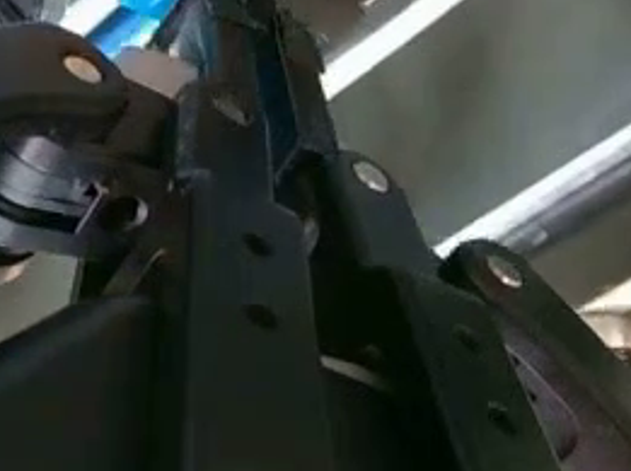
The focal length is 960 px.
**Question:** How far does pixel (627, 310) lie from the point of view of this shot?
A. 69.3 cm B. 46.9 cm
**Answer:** B

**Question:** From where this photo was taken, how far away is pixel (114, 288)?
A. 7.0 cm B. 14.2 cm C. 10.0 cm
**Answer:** C

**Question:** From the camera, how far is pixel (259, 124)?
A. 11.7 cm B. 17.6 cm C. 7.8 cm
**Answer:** A

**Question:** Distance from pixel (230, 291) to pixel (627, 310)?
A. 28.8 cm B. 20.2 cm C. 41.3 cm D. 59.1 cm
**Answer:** C

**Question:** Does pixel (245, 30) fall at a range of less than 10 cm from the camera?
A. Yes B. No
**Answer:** B

